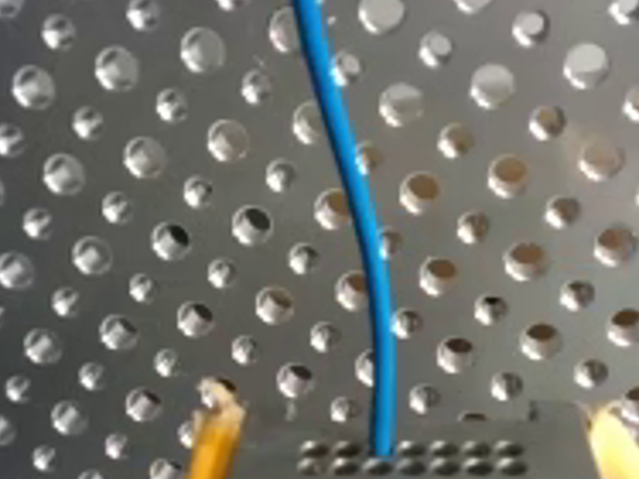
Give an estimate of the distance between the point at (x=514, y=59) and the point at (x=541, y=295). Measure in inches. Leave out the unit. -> 2.1
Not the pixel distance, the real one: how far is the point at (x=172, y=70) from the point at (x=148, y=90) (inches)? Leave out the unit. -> 0.3
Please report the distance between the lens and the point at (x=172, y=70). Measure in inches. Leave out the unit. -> 9.1
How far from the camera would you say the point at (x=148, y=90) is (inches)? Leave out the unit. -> 9.2
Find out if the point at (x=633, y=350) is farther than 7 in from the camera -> yes
